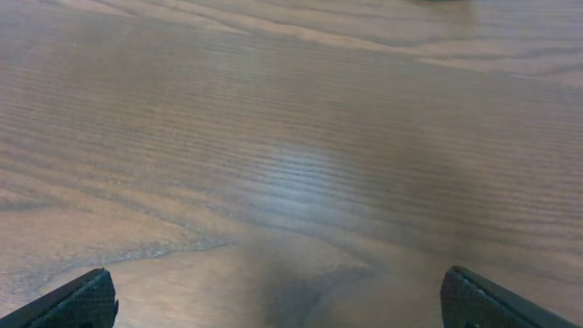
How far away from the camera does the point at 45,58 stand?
0.25m

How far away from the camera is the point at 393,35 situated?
0.30 m

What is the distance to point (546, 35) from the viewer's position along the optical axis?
0.32 metres

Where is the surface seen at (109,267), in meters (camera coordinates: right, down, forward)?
(-0.101, 0.057, 0.180)

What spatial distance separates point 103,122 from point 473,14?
33.5cm

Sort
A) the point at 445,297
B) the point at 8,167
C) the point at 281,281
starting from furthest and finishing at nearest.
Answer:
the point at 8,167 > the point at 281,281 > the point at 445,297

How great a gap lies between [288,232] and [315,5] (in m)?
0.22

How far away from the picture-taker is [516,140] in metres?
0.25

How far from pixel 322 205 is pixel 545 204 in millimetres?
145

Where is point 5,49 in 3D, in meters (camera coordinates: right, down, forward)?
(-0.227, -0.091, 0.256)

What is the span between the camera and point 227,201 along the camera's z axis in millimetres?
206

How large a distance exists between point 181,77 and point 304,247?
0.16 meters

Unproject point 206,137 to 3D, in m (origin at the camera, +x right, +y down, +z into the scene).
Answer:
(-0.058, -0.018, 0.229)

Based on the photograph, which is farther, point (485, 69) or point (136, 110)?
point (485, 69)

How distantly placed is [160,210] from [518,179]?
234 mm

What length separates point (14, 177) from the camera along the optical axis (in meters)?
0.20

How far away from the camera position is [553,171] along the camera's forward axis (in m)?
0.24

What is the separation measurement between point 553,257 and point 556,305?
28 mm

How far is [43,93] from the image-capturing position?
0.24 m

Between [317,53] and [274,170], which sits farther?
[317,53]

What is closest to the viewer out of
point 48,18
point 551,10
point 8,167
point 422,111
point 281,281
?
point 281,281

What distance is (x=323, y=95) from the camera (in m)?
0.26

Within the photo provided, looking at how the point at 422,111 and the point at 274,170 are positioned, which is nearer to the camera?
the point at 274,170
